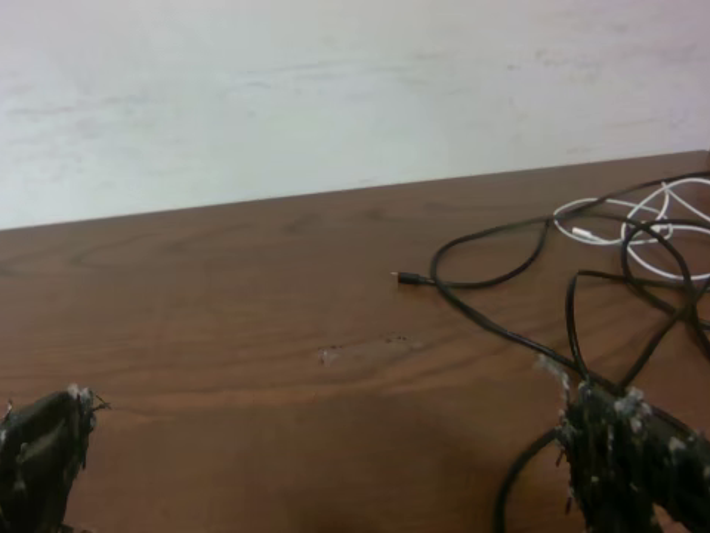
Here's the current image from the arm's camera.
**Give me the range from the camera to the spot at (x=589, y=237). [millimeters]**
483 mm

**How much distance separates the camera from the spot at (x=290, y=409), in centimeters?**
31.6 cm

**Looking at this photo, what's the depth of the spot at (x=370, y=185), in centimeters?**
62.4 cm

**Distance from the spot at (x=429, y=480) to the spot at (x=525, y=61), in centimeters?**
49.5 cm

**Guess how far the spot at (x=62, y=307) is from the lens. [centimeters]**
42.6 cm

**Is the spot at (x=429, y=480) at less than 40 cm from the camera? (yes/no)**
yes

